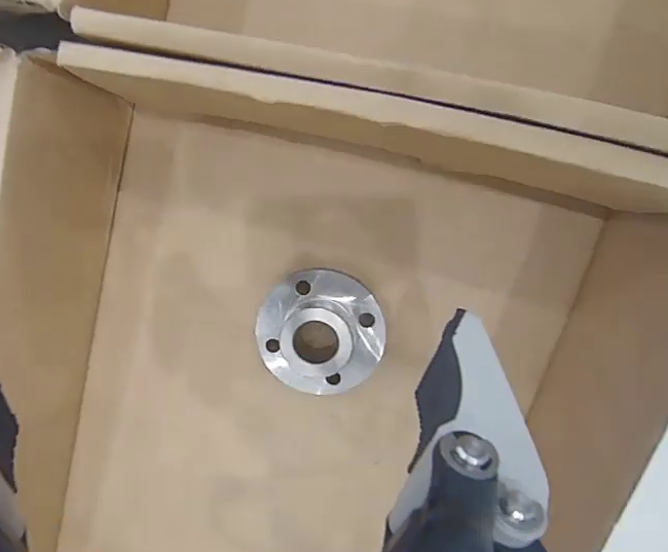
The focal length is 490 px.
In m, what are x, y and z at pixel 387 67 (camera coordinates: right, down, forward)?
(0.015, -0.060, 0.150)

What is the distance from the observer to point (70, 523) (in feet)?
0.821

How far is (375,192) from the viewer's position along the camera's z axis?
0.216 meters

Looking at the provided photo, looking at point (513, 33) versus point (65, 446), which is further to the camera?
point (65, 446)

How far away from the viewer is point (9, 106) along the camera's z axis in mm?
158

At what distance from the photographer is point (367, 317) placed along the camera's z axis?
22.1 centimetres

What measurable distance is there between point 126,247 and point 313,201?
0.303 ft

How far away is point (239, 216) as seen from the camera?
0.221 metres

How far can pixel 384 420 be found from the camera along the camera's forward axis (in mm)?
231

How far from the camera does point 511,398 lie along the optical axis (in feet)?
0.339

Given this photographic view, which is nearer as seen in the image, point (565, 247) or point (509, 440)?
point (509, 440)

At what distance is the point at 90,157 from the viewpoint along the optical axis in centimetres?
19.9

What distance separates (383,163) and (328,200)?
0.026m

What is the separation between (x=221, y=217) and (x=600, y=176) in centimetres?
13.9

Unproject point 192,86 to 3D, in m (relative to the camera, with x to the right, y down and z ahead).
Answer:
(-0.045, -0.062, 0.157)

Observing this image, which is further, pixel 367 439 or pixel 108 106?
pixel 367 439

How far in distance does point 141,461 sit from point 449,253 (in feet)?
0.598

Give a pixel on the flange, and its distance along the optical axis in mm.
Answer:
(320, 343), 216 mm
